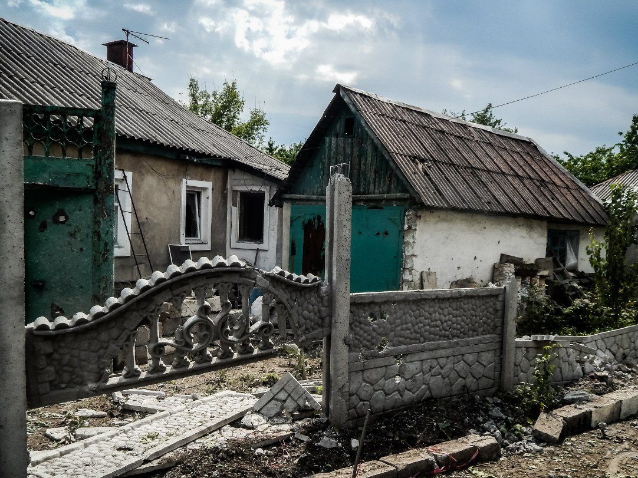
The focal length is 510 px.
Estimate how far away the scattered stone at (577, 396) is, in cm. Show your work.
Edges: (562, 399), (592, 395)
Physical size ≈ 37.2 cm
Apparent size = sqrt((592 - 562)^2 + (399 - 395)^2) = 30 px
Depth = focal length * physical size / apparent size = 510 * 37.2 / 30 = 632.4 cm
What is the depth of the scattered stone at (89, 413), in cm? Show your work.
Edges: (75, 411), (106, 416)
Physical size ≈ 31.9 cm
Apparent size = sqrt((106 - 75)^2 + (416 - 411)^2) = 31 px
Depth = focal length * physical size / apparent size = 510 * 31.9 / 31 = 524.8 cm
